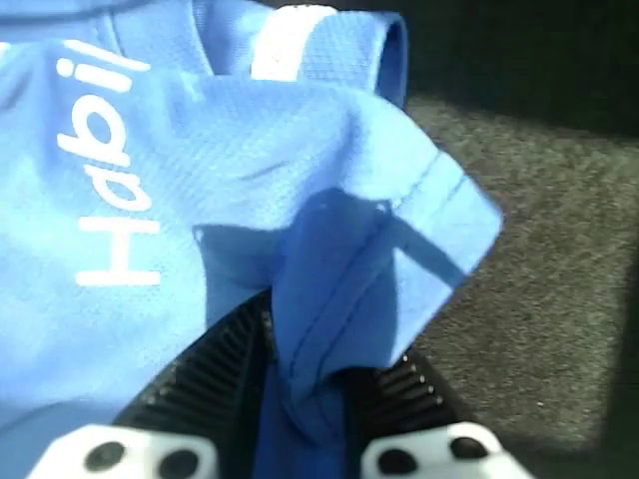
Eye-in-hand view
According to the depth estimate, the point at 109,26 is 13.1cm from the camera.
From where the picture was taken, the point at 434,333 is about 16.4cm away.
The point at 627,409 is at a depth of 17.5cm.
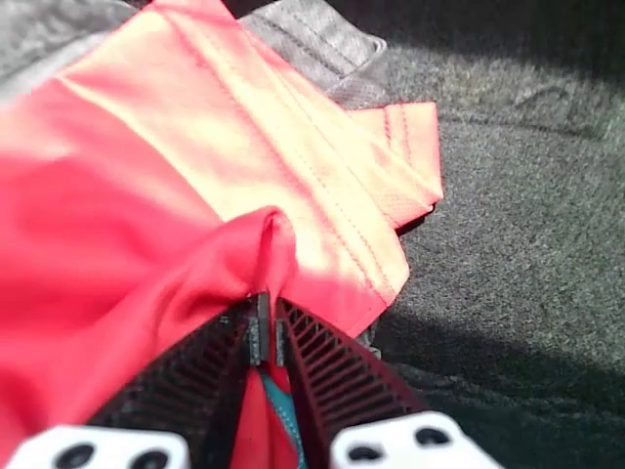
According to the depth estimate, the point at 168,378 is 9.1cm from the camera.
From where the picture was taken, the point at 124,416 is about 8.0cm away.
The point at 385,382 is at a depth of 9.0cm.
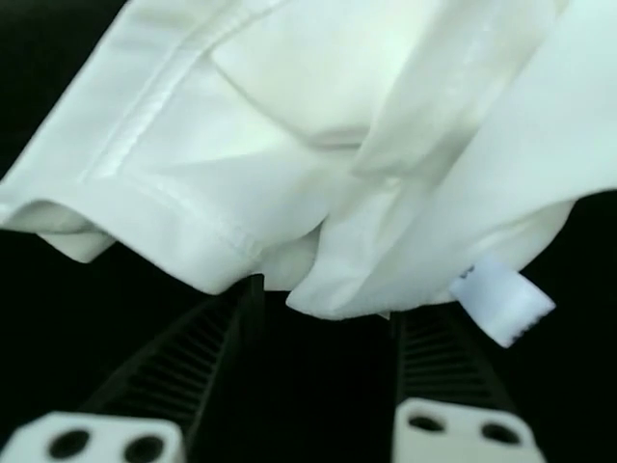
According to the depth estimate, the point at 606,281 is 14.4cm from the camera.
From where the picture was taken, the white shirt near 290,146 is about 11.0cm away.
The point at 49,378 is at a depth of 16.2cm.
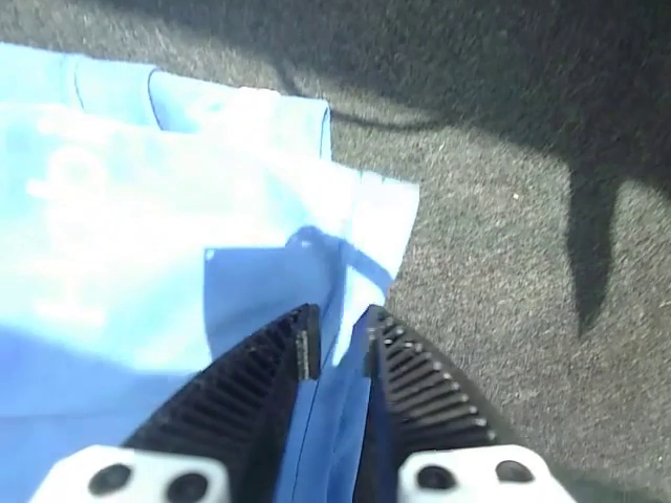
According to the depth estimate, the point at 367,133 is 16.5cm from the camera.
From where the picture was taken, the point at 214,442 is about 8.4cm away.
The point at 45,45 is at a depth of 15.6cm.
